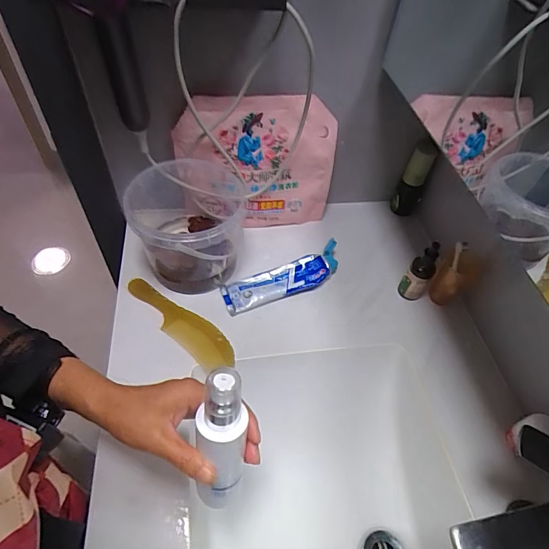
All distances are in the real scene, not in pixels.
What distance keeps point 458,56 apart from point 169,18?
0.49m

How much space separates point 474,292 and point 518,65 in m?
0.31

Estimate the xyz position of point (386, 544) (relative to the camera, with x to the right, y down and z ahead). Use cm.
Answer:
(15.4, 37.0, 52.5)

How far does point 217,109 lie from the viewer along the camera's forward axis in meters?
0.53

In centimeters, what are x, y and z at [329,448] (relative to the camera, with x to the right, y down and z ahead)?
(8.2, 26.0, 57.2)

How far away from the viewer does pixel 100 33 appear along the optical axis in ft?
1.35

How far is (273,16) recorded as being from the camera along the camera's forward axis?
409mm

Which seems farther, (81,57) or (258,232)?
(258,232)

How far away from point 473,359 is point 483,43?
500 millimetres

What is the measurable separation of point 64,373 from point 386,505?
46.4 centimetres

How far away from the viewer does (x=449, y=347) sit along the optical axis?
0.56 meters

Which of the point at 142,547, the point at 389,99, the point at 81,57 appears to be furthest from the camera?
the point at 389,99

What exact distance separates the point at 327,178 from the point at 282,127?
12.6cm

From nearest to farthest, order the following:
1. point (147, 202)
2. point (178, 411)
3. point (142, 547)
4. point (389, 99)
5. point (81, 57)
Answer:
point (178, 411)
point (142, 547)
point (81, 57)
point (389, 99)
point (147, 202)

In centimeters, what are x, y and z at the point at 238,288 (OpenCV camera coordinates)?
(-5.6, 2.2, 58.7)

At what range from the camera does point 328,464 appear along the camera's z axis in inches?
22.47

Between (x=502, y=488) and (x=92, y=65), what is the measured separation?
2.291ft

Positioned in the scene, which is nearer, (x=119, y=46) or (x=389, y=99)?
(x=119, y=46)

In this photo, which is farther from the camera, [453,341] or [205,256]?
[453,341]

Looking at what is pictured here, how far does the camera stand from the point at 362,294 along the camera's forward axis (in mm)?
612

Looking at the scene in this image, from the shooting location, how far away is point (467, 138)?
623 millimetres

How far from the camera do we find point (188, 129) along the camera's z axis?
546 millimetres

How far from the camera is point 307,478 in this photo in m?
0.58
